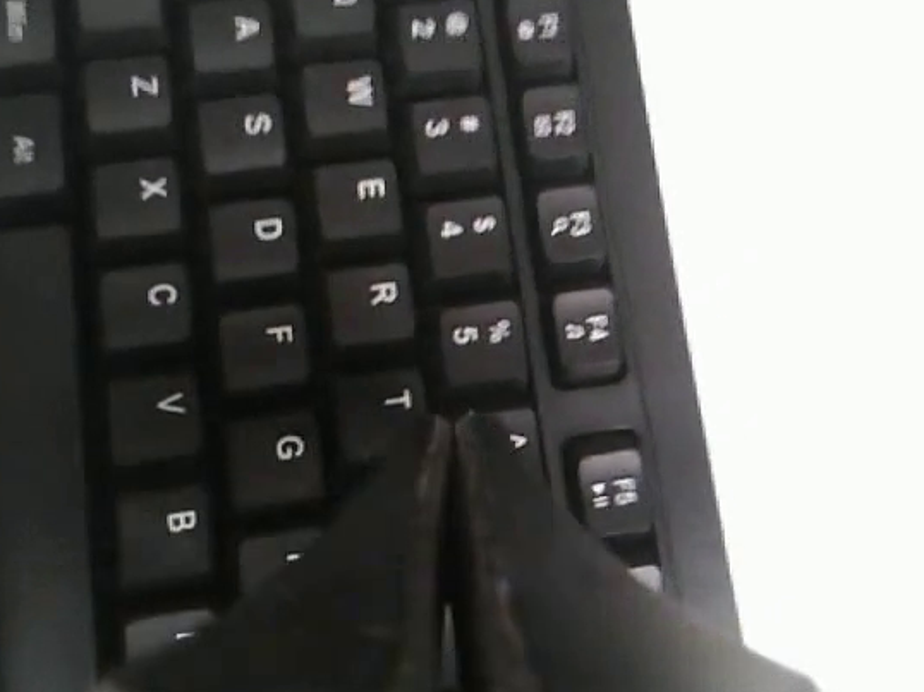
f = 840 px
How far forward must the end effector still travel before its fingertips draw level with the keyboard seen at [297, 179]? 0.050 m
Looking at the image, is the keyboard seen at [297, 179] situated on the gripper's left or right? left
